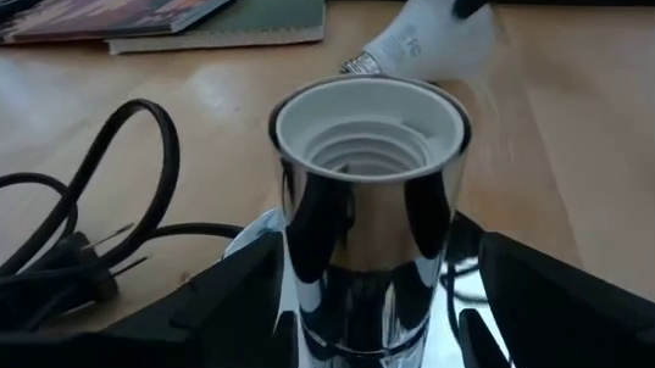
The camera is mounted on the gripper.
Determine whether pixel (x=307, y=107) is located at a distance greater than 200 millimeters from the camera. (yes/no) No
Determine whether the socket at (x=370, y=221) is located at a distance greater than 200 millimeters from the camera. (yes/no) No
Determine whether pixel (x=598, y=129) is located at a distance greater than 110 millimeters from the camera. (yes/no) Yes
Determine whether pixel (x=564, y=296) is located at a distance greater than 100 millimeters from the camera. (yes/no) No
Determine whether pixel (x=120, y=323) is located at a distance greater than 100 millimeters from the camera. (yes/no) No
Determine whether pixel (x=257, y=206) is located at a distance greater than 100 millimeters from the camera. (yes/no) Yes
